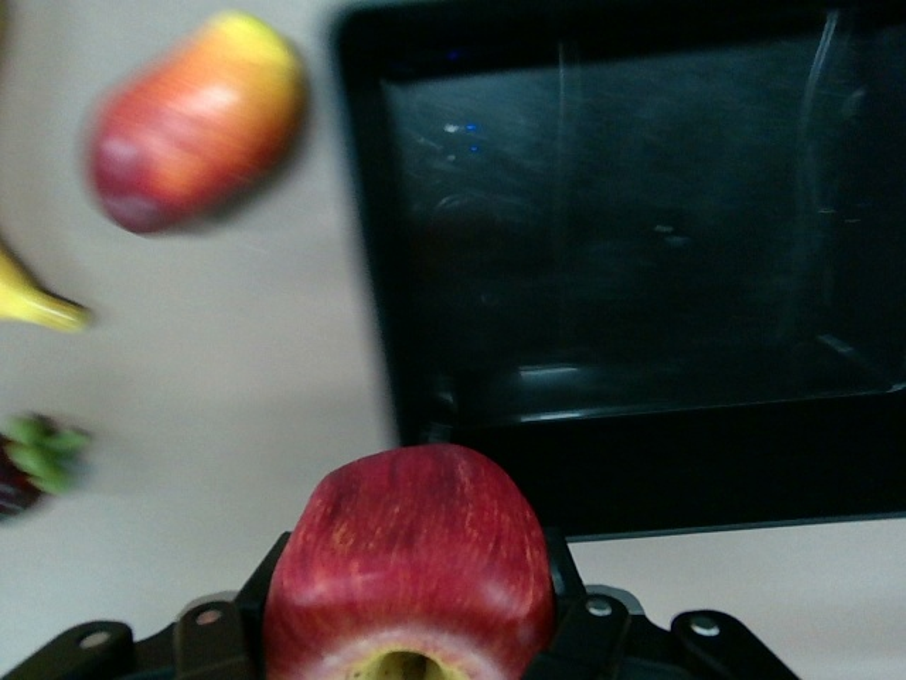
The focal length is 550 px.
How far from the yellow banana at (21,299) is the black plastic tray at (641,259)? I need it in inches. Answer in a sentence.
The yellow banana at (21,299) lies at a distance from the black plastic tray at (641,259) of about 14.0 in.

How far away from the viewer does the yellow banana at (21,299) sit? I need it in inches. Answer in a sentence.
The distance from the camera to the yellow banana at (21,299) is 12.2 in.

